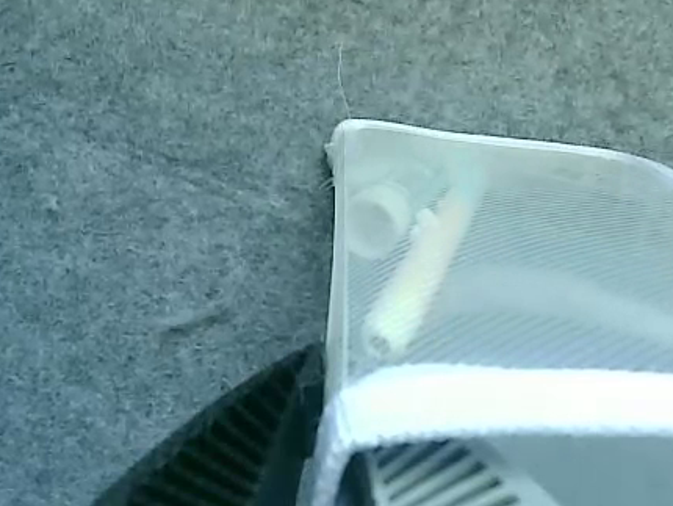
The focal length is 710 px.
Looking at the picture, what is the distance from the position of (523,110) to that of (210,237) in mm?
139

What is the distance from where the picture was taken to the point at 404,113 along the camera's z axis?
0.29 metres

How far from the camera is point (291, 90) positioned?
296mm

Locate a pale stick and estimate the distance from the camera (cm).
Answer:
(412,279), 25.5 cm

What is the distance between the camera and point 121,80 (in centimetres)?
29.9

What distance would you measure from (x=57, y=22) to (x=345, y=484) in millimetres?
265

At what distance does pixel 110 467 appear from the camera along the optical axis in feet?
0.92

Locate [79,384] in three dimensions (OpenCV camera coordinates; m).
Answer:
(-0.103, 0.052, 0.283)

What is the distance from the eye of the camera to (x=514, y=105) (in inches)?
11.49

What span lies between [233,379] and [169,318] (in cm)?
3.6

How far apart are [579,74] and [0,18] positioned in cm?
24.5

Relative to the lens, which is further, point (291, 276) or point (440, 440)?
point (291, 276)

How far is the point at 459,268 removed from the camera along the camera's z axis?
0.26 m

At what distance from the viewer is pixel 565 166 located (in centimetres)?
28.1

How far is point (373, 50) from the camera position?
0.975 feet

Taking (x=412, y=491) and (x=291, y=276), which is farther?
(x=291, y=276)

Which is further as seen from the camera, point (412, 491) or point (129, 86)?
point (129, 86)

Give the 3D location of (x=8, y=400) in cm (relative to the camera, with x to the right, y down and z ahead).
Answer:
(-13.0, 5.9, 28.4)
